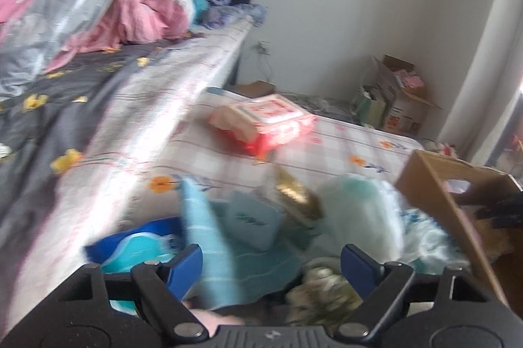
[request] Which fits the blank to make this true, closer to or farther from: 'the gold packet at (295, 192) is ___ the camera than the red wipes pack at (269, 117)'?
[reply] closer to
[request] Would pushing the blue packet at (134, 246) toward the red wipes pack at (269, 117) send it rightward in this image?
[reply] yes
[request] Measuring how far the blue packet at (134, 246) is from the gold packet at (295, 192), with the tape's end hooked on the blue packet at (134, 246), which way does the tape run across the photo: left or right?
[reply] right
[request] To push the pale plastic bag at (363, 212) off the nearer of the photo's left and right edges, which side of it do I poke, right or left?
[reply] left
